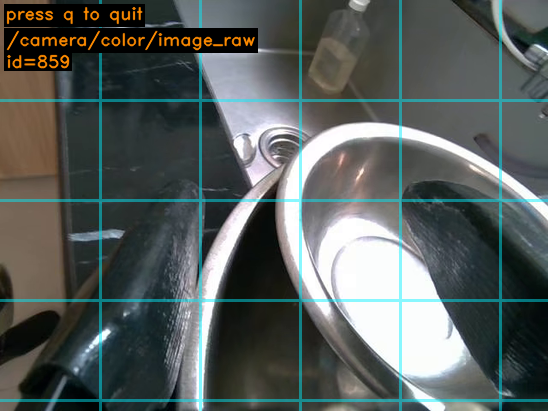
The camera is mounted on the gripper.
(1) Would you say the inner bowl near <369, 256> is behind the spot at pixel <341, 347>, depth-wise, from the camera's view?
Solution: yes
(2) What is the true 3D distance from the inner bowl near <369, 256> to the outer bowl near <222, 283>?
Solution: roughly 0.089 meters
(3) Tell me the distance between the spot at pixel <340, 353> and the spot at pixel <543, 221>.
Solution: roughly 0.126 meters
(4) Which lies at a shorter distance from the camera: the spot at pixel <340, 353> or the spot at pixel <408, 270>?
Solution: the spot at pixel <340, 353>
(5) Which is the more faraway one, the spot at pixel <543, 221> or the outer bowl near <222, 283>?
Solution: the spot at pixel <543, 221>
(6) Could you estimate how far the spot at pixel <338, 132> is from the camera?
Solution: roughly 0.134 meters
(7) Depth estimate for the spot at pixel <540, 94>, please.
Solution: roughly 0.415 meters
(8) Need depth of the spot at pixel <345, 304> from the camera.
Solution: roughly 0.142 meters
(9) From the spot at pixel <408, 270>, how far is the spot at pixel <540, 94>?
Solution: roughly 0.397 meters
